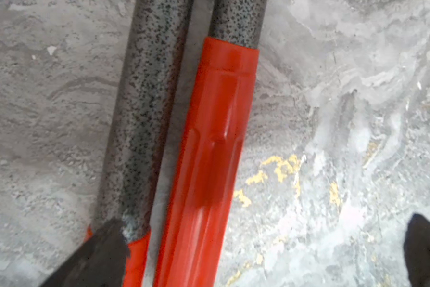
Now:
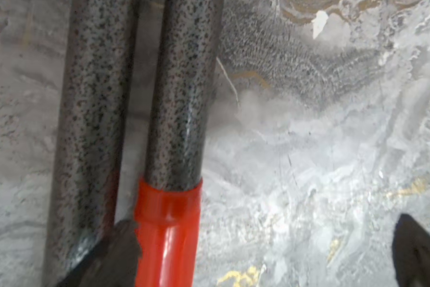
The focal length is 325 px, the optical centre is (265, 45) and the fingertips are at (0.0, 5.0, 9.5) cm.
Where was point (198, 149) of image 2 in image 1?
[259, 16]
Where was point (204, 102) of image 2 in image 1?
out of view
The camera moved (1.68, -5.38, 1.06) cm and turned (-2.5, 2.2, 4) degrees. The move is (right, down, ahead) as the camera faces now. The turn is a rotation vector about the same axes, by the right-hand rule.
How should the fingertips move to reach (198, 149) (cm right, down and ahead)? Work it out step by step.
Match in image 1: (259, 16)
Lens distortion: small
With the camera's turn undone = (259, 16) rotated by (2.5, -2.2, -4) degrees = (244, 3)
Disparity in y = 3 - 149 = -146 px
Pixels from centre = 3 - 45 = -42 px
Depth = (focal length * move down - pixels from centre * move ahead) / disparity = (325 * (-5.38) - (-42) * 1.06) / (-146) = (-1748.5 - (-44.52)) / (-146) = -1703.98 / (-146) = 11.7 cm
Right of the camera ~ -2.4 cm
Down from the camera ~ 3.5 cm
Offset = (right, down, depth) - fingertips = (-2.4, 3.5, 11.7) - (0.0, 5.0, 9.5) = (-2.4, -1.5, 2.2) cm
Between the fingers? no
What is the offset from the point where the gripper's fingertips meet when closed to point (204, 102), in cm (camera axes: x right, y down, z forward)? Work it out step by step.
Match in image 1: out of view, so can't triangulate
Depth by eye ~ 12.0 cm
Right of the camera = (x - centre x) * depth / focal length = (204 - 265) * 12.0 / 325 = -2.3 cm
Down from the camera = (y - centre y) * depth / focal length = (102 - 45) * 12.0 / 325 = 2.1 cm
Offset = (right, down, depth) - fingertips = (-2.3, 2.1, 12.0) - (0.0, 5.0, 9.5) = (-2.3, -2.9, 2.5) cm
Between the fingers? no
